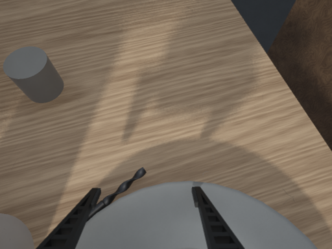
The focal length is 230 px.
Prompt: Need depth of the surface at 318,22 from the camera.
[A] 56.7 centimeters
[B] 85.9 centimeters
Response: [A]

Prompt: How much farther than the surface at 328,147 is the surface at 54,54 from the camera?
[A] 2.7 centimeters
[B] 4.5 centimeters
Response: [B]

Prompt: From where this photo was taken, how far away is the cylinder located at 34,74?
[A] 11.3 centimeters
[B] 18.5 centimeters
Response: [B]

